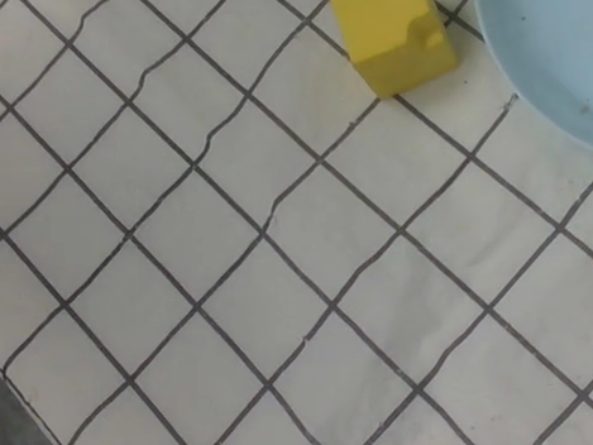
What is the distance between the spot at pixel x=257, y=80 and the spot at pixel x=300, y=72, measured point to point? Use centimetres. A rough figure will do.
2 centimetres
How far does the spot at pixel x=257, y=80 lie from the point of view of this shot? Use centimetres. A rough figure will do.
49 centimetres
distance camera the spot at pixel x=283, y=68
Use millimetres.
487 millimetres
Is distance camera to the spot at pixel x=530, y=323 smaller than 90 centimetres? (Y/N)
Y
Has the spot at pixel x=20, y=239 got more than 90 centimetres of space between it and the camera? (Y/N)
N
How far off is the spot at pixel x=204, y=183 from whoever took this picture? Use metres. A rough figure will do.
0.49 metres
